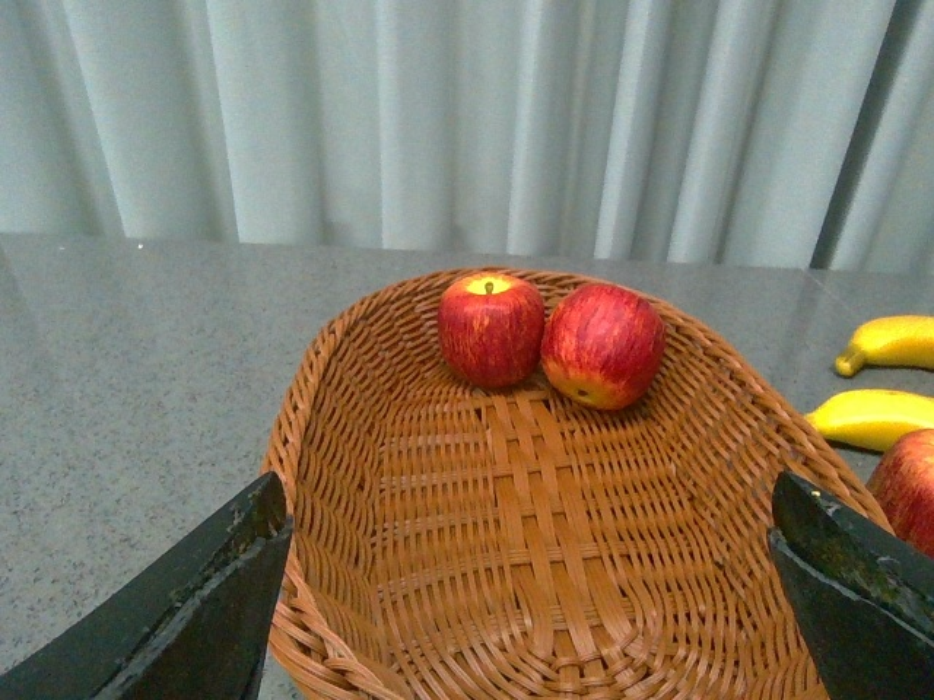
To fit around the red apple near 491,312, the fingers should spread 6.3cm.
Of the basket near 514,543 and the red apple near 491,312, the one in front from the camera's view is the basket.
